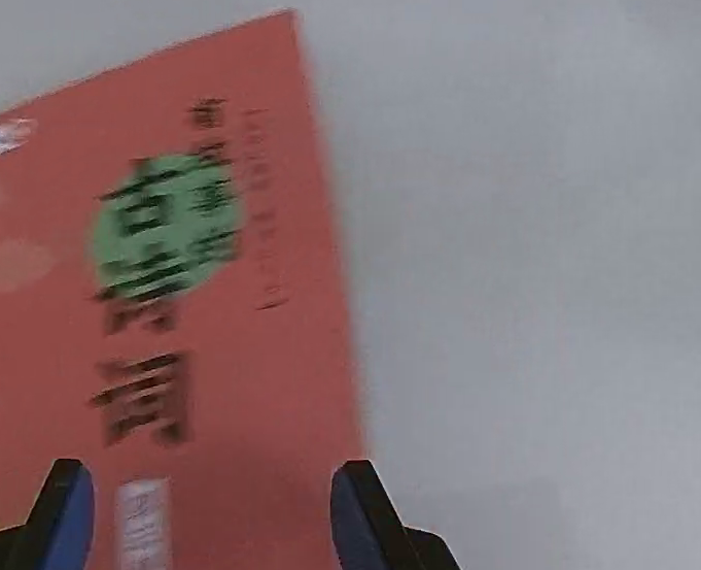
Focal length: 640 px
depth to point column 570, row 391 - 138 millimetres
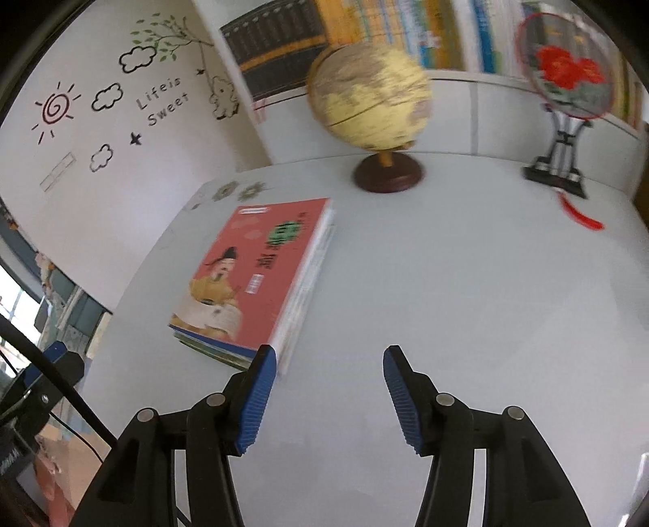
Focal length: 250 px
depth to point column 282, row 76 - 388 millimetres
